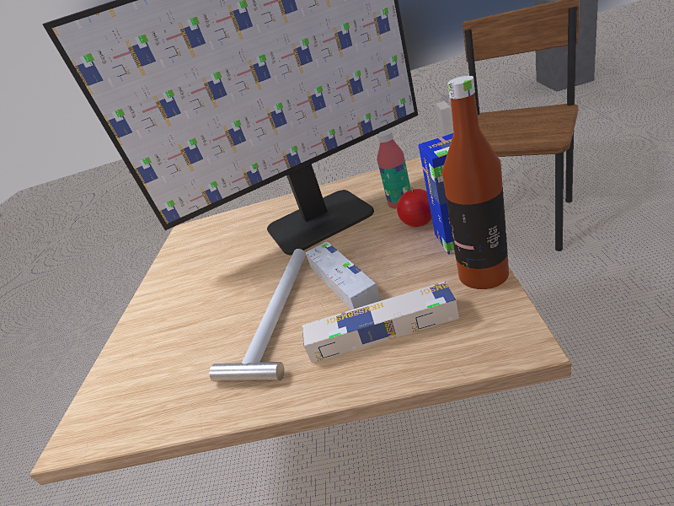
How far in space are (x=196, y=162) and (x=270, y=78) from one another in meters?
0.208

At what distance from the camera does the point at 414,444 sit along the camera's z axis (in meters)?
1.239

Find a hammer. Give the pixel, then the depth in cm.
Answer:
(262,336), 66.1 cm

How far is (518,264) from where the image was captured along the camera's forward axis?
1735mm

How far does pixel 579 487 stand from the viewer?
103.3 centimetres

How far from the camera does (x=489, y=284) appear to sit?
636 mm

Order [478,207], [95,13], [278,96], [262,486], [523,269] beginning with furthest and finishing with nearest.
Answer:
[523,269]
[262,486]
[278,96]
[95,13]
[478,207]

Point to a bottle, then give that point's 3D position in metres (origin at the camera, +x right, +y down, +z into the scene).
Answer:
[474,195], at (0.180, -0.075, 0.554)

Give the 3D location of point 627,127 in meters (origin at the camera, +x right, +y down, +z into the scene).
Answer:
(1.642, -0.708, 2.397)

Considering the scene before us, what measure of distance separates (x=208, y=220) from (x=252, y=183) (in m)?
0.344

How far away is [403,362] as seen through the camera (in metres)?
0.573

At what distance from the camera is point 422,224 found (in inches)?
31.96

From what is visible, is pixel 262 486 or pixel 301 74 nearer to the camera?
pixel 301 74

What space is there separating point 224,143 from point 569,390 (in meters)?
1.164

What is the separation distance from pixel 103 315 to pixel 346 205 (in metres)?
1.945

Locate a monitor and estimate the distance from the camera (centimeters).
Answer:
(241, 98), 78.6 centimeters

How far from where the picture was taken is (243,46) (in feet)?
2.467

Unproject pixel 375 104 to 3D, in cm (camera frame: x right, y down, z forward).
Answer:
(8.2, -31.5, 90.3)

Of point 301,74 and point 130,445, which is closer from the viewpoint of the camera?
point 130,445

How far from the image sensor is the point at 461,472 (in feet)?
3.730
